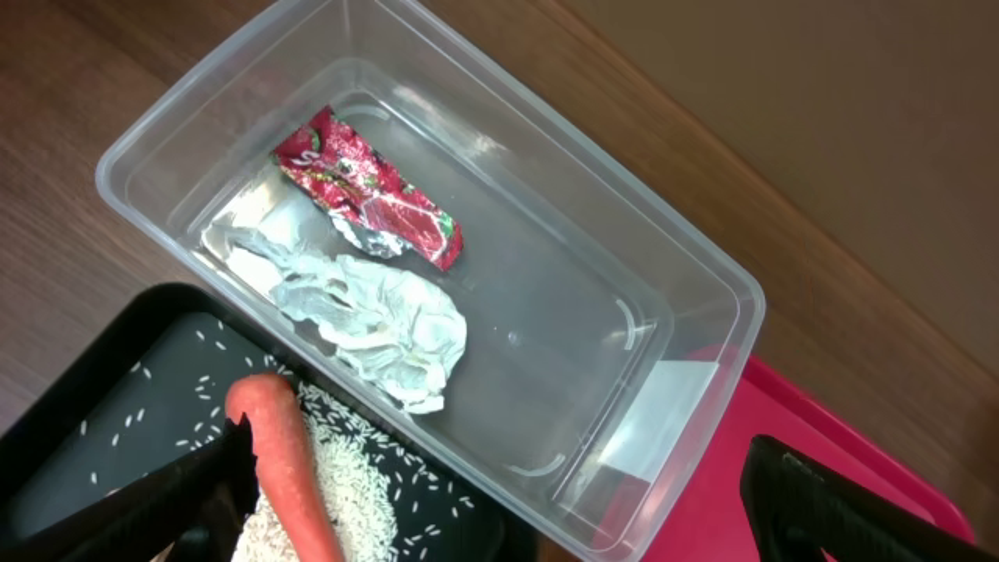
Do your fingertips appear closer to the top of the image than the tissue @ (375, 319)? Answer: No.
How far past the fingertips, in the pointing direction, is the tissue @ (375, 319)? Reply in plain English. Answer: 19.7 centimeters.
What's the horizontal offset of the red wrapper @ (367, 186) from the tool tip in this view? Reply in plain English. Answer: About 9.1 centimeters to the left, I think.
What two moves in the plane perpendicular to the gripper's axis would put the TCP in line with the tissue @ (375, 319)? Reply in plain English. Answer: Move 7.6 centimeters to the left and 8.4 centimeters down.
